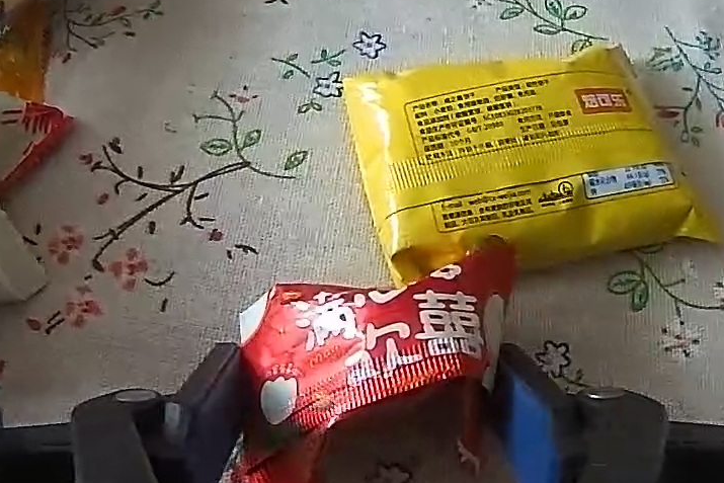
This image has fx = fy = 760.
Query: From the camera's view, a person staring at the yellow packet at 521,165 hears 'look at the red snack packet at 379,357'. Which way do they turn, right or left?
Result: left
Query: Horizontally in the camera view, the space between the yellow packet at 521,165 and the red snack packet at 379,357 lies on which side of the red snack packet at 379,357, left or right?
Result: right
